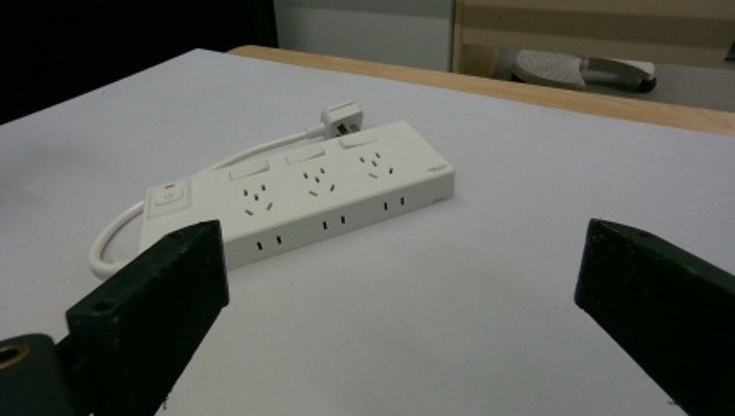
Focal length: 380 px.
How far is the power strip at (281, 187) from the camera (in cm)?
27.4
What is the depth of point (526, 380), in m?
0.173
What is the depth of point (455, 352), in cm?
18.6
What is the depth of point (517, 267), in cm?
22.4
